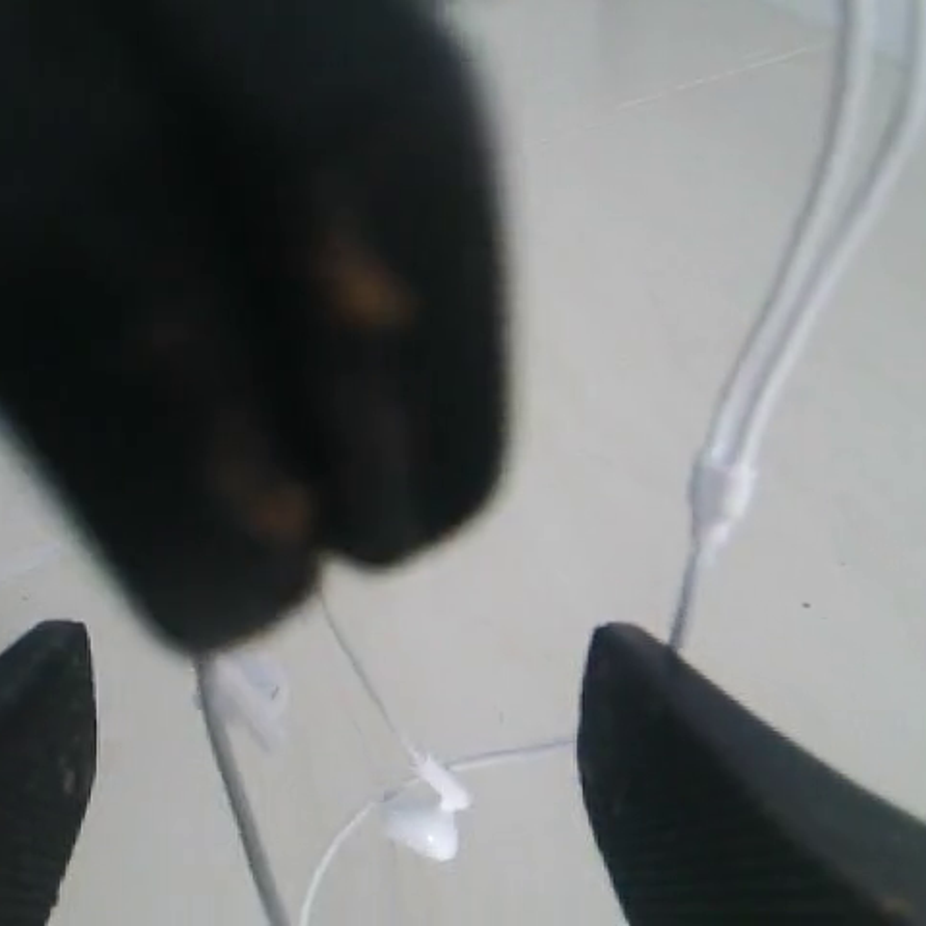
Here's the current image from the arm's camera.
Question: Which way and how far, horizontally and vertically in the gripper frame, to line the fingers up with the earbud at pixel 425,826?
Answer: Right 3.5 cm; down 19.2 cm.

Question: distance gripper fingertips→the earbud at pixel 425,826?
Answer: 26.8 cm.

